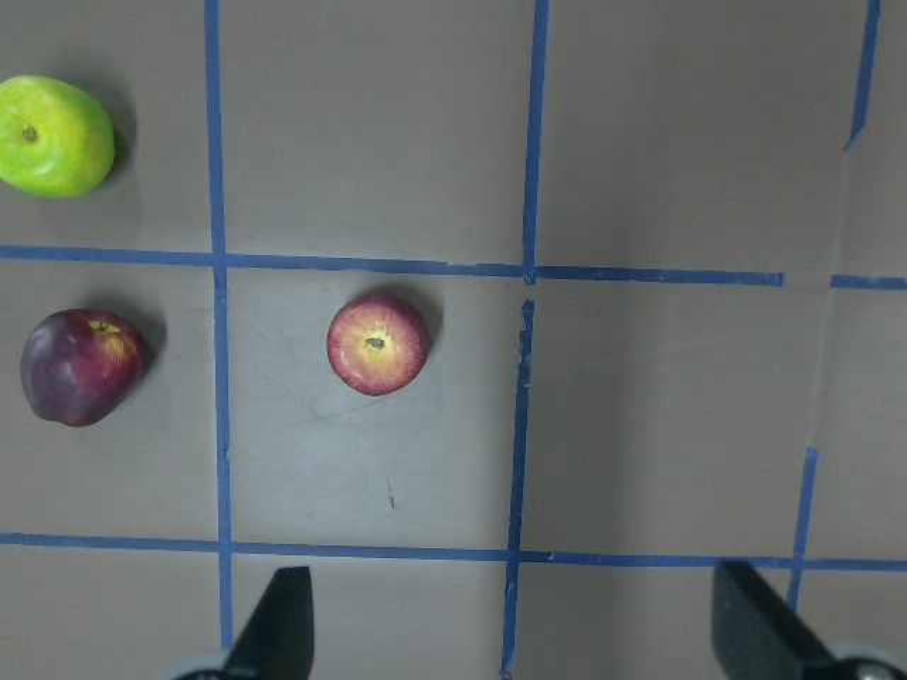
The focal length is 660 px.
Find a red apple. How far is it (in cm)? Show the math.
Location: (82, 354)
Opposite edges: (84, 309), (84, 425)
Size in pixels = 425 − 309 = 116 px
Actual size ≈ 8.4 cm
Distance = focal length × actual size ÷ size in pixels = 660 × 8.4 ÷ 116 = 47.8 cm
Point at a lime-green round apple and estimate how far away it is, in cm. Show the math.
Location: (54, 126)
Opposite edges: (57, 80), (57, 197)
Size in pixels = 197 − 80 = 117 px
Actual size ≈ 7.8 cm
Distance = focal length × actual size ÷ size in pixels = 660 × 7.8 ÷ 117 = 44.0 cm
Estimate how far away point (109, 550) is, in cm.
54.7
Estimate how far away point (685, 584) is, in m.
0.554
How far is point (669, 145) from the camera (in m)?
0.493
